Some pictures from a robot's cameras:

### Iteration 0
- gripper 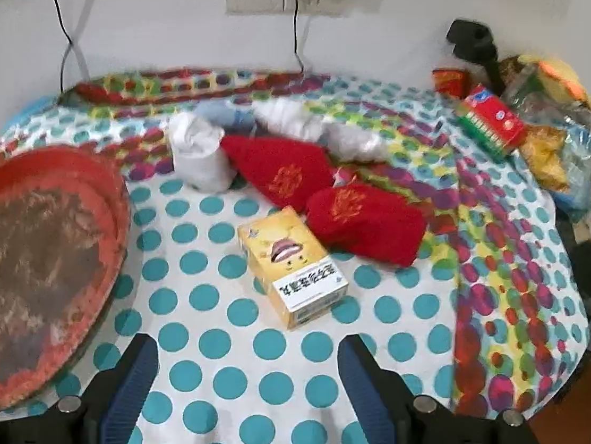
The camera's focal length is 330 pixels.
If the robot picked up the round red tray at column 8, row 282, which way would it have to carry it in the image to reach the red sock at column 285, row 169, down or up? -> Up
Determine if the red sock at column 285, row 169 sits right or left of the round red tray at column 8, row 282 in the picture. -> Right
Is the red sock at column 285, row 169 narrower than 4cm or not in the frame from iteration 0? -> No
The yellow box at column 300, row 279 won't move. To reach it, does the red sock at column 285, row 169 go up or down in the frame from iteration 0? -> Down

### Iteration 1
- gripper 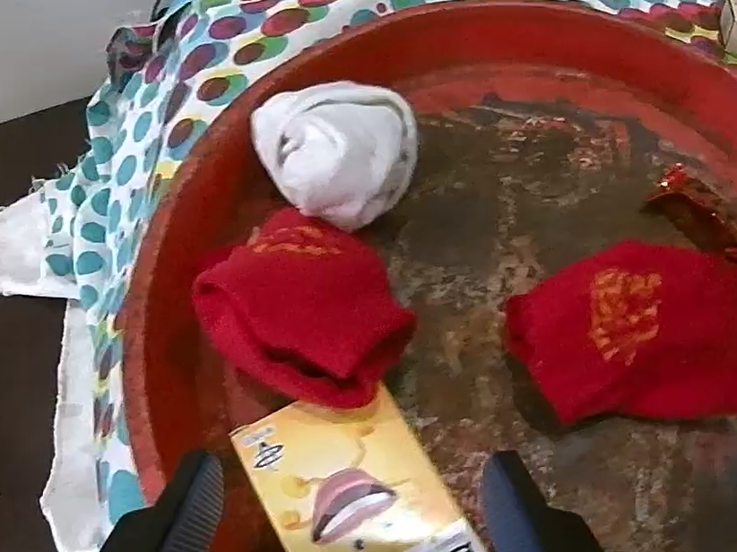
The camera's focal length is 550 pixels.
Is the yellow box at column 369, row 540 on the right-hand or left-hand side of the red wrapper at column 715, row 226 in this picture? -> Left
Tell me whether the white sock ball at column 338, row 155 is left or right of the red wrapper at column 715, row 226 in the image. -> Left
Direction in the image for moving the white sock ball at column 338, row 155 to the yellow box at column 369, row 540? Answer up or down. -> Down
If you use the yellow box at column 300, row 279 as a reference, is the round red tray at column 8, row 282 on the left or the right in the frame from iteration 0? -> Left
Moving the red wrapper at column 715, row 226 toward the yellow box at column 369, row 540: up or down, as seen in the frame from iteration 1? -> Down
